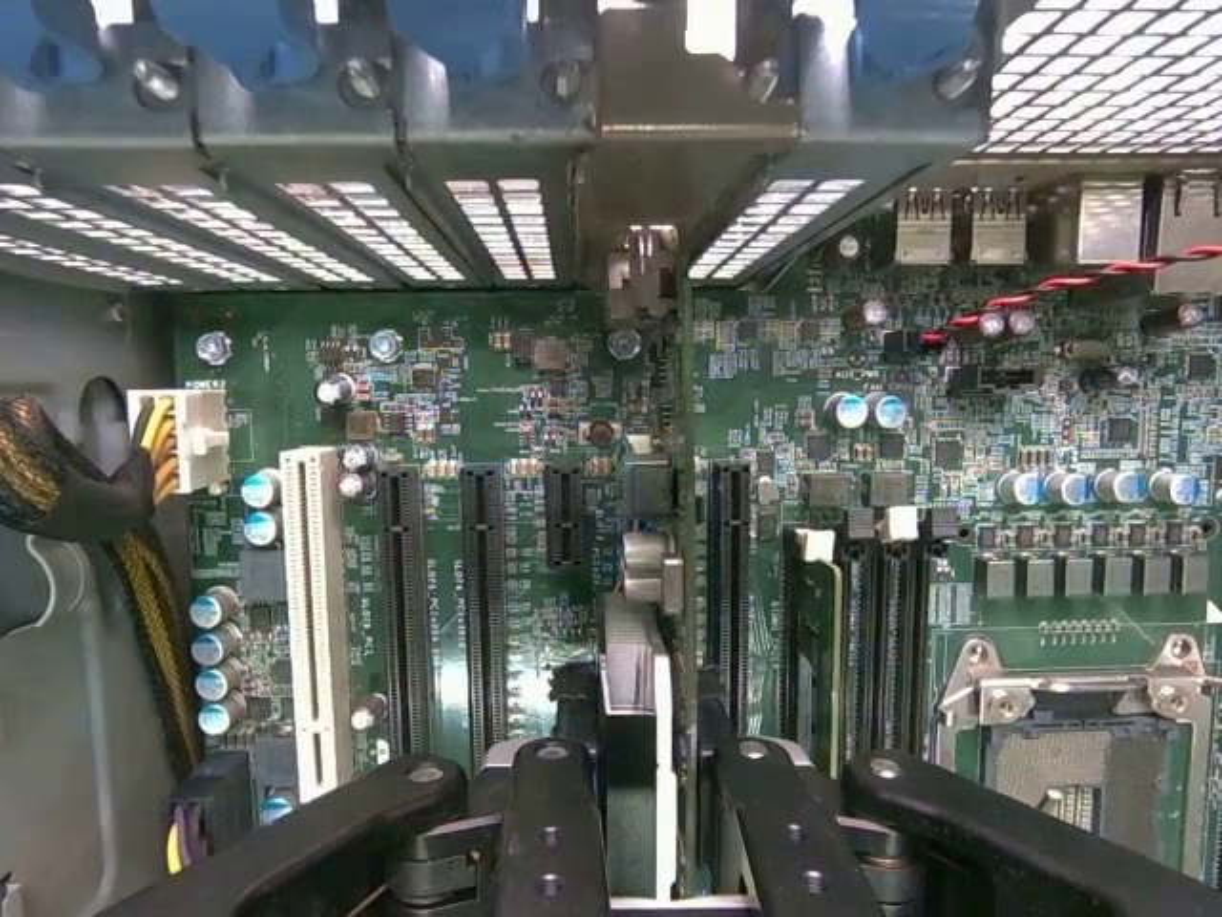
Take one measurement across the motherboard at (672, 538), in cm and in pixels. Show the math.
True size ≈ 26.0 cm
Edges: (191, 505), (1208, 575)
Size in the image = √((1208 - 191)² + (575 - 505)²) = 1019 px
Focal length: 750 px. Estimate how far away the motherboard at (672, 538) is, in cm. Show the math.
Depth = focal length × true size / size in the image = 750 × 26.0 / 1019 = 19.1 cm
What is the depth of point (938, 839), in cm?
9.2
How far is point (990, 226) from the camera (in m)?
0.172
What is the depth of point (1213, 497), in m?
0.197
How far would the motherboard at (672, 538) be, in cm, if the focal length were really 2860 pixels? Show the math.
Depth = focal length × true size / size in the image = 2860 × 26.0 / 1019 = 73.0 cm
